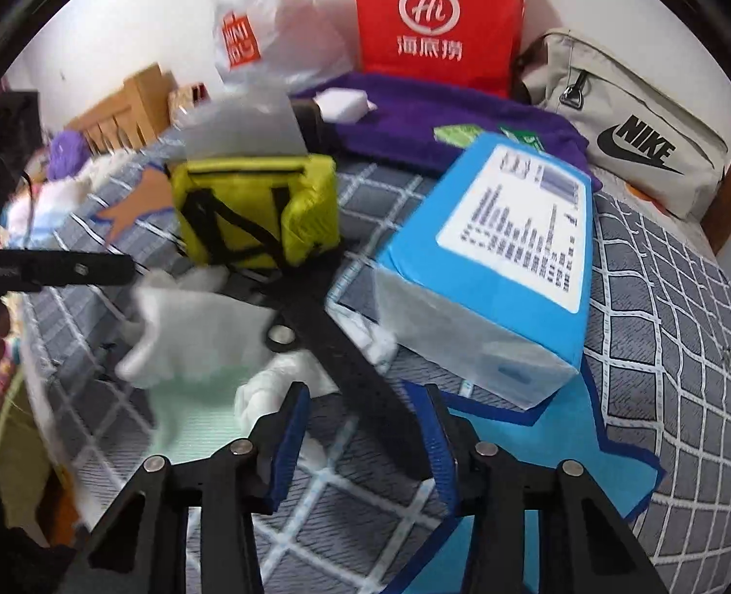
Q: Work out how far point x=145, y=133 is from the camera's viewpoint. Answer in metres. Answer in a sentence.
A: Looking through the camera, point x=145, y=133 is about 0.681 metres away.
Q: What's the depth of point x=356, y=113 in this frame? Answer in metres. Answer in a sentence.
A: From the viewpoint of this photo, point x=356, y=113 is 0.289 metres away.
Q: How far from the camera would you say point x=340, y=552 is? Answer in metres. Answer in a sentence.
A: The scene depth at point x=340, y=552 is 0.093 metres.
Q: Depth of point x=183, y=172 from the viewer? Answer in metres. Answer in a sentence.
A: Point x=183, y=172 is at a depth of 0.144 metres.
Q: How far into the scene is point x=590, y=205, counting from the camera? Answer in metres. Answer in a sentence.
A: The camera's distance to point x=590, y=205 comes out to 0.134 metres.
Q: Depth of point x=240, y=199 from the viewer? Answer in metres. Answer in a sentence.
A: Point x=240, y=199 lies at roughly 0.151 metres from the camera.
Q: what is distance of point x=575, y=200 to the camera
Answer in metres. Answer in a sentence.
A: Point x=575, y=200 appears at a camera distance of 0.132 metres.
